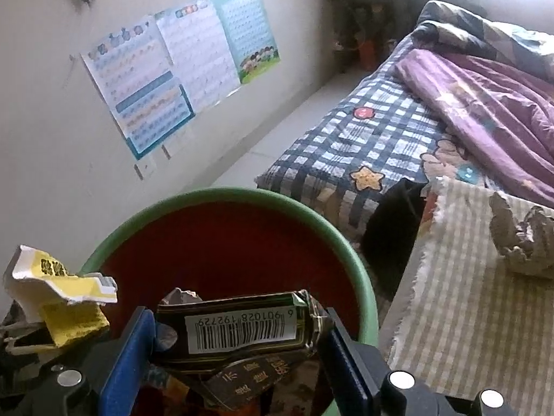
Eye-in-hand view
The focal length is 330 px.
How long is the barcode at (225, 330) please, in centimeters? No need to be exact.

3

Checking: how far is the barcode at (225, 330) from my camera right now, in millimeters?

99

